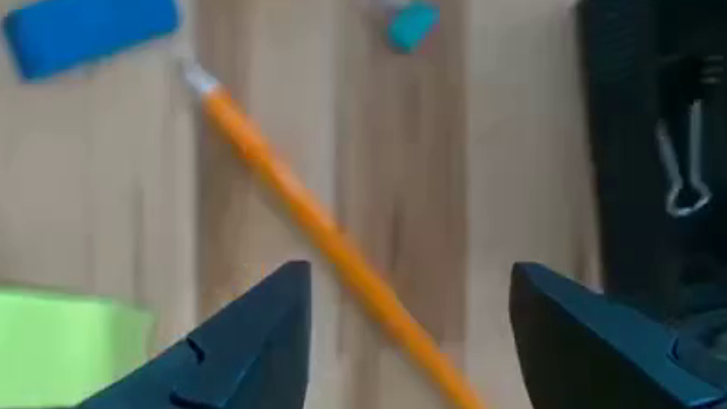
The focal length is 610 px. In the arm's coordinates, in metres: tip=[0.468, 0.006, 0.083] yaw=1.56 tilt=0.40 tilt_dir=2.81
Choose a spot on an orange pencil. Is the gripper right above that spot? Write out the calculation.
Orange pencil: pixel (351, 284)
Spot straight below the gripper: (360, 245)
Offset right in the picture ~ -0.002 m
Offset up in the picture ~ -0.012 m
Picture right, in the arm's axes = (cos(yaw), sin(yaw)) = (cos(1.56), sin(1.56)) = (0.011, 1.000)
Picture up, in the arm's axes = (-sin(yaw), cos(yaw)) = (-1.000, 0.011)
Move = offset right * picture right + offset up * picture up = -0.002 * (0.011, 1.000) + (-0.012) * (-1.000, 0.011) = (0.012, -0.002) m
Target = tip + move = (0.468, 0.006) + (0.012, -0.002) = (0.480, 0.004) m
Length of the move = sqrt(0.012**2 + (-0.002)**2) = 0.012 m
Lined up (within 0.02 m)? 0.012 < 0.02, so yes
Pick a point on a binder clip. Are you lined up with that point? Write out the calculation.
Binder clip: pixel (681, 142)
Spot straight below the gripper: (360, 245)
Offset right in the picture ~ 0.106 m
Offset up in the picture ~ 0.034 m
Picture right, in the arm's axes = (cos(yaw), sin(yaw)) = (cos(1.56), sin(1.56)) = (0.011, 1.000)
Picture up, in the arm's axes = (-sin(yaw), cos(yaw)) = (-1.000, 0.011)
Move = offset right * picture right + offset up * picture up = 0.106 * (0.011, 1.000) + 0.034 * (-1.000, 0.011) = (-0.033, 0.106) m
Target = tip + move = (0.468, 0.006) + (-0.033, 0.106) = (0.435, 0.112) m
Length of the move = sqrt((-0.033)**2 + 0.106**2) = 0.111 m
Lined up (within 0.02 m)? 0.111 >= 0.02, so no
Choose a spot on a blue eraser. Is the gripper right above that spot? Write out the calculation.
Blue eraser: pixel (90, 21)
Spot straight below the gripper: (360, 245)
Offset right in the picture ~ -0.080 m
Offset up in the picture ~ 0.065 m
Picture right, in the arm's axes = (cos(yaw), sin(yaw)) = (cos(1.56), sin(1.56)) = (0.011, 1.000)
Picture up, in the arm's axes = (-sin(yaw), cos(yaw)) = (-1.000, 0.011)
Move = offset right * picture right + offset up * picture up = -0.080 * (0.011, 1.000) + 0.065 * (-1.000, 0.011) = (-0.066, -0.079) m
Target = tip + move = (0.468, 0.006) + (-0.066, -0.079) = (0.402, -0.073) m
Length of the move = sqrt((-0.066)**2 + (-0.079)**2) = 0.103 m
Lined up (within 0.02 m)? 0.103 >= 0.02, so no
